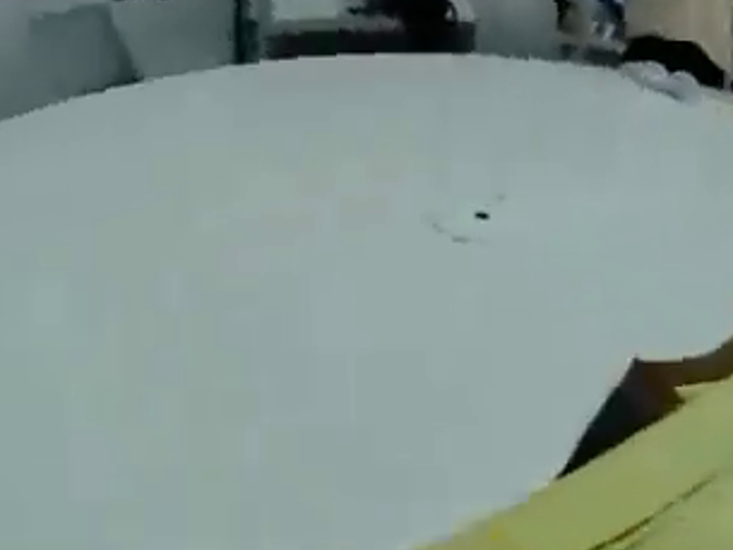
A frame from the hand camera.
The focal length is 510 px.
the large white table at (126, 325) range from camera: 23 cm.
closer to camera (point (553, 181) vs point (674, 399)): Point (674, 399).
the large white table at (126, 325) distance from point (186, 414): 7 cm.
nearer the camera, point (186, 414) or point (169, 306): Point (186, 414).
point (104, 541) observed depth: 14 cm.
